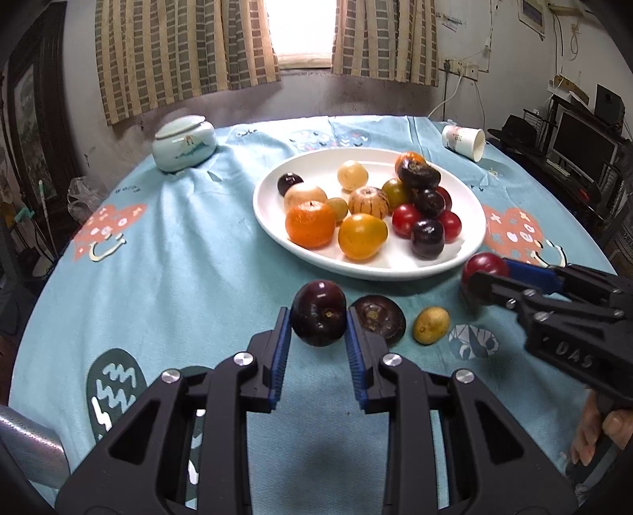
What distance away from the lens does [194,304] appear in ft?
0.61

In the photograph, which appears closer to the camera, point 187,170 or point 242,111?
point 187,170

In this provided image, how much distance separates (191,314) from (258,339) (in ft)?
0.39

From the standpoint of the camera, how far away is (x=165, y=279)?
0.20 meters

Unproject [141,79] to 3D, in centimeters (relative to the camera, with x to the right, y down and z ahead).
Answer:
(-75.5, -74.0, 64.1)

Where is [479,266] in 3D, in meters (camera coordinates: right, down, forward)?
(0.112, 0.011, 0.140)

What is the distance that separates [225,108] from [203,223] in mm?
917

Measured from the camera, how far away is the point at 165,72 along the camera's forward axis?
0.69 meters

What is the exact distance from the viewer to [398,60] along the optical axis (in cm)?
66.0

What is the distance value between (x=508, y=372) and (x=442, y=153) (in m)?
0.41

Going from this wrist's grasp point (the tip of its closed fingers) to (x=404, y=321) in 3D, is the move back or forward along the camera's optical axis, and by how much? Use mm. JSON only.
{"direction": "forward", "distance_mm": 25}

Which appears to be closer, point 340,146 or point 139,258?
point 139,258

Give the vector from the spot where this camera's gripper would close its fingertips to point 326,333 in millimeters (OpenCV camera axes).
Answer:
(5, 3, -24)

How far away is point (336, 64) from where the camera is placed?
72.0 cm

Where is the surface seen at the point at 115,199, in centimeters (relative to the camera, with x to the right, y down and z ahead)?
(-36.6, -9.3, 32.5)

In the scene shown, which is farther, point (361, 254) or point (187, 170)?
point (187, 170)

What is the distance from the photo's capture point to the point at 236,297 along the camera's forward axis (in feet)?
0.63

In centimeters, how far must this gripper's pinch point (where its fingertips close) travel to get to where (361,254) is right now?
8.2

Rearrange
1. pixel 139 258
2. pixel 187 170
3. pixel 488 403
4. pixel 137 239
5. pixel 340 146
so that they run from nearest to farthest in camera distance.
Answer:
pixel 488 403 < pixel 139 258 < pixel 137 239 < pixel 187 170 < pixel 340 146

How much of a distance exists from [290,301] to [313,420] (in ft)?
0.31

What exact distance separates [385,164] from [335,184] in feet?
0.29

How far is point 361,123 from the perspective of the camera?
1.704ft

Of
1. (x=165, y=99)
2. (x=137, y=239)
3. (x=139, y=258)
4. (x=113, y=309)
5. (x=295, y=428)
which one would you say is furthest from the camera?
(x=165, y=99)

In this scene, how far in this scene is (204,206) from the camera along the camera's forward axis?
28.8 cm

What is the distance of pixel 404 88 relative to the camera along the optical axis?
87.9 cm

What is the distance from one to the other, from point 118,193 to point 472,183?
0.63m

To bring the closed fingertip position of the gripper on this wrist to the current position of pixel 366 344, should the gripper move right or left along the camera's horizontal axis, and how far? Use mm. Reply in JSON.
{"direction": "right", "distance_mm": 20}
